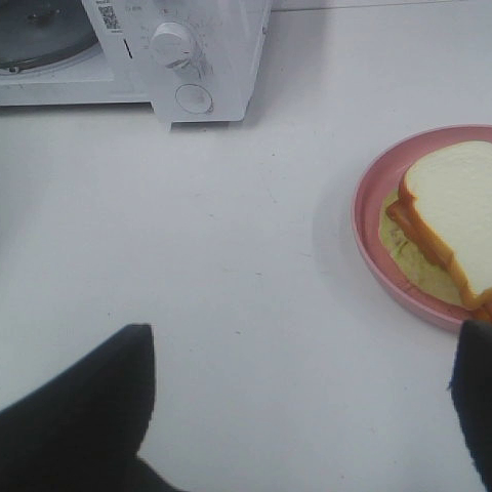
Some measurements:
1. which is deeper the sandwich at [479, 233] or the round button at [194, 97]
round button
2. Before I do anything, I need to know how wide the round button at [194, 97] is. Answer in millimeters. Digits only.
35
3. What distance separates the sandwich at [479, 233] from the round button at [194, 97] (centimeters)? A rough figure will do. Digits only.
30
